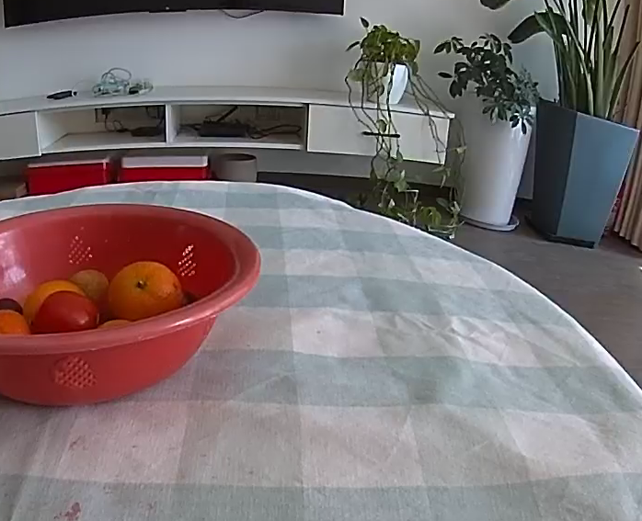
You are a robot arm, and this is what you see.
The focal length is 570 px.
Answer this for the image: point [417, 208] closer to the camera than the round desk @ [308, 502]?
nope
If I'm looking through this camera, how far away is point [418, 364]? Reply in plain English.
Measured from the camera, point [418, 364] is 0.32 m away.
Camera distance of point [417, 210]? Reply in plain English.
From where the picture was taken, point [417, 210] is about 2.00 m away.
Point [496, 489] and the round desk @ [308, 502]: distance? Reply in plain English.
In the real scene, point [496, 489] and the round desk @ [308, 502] are separated by 0.09 m, point to point.
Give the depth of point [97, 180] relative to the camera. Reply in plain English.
Looking through the camera, point [97, 180] is about 2.09 m away.
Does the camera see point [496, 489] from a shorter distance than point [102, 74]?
yep
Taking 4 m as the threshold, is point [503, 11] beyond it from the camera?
nope
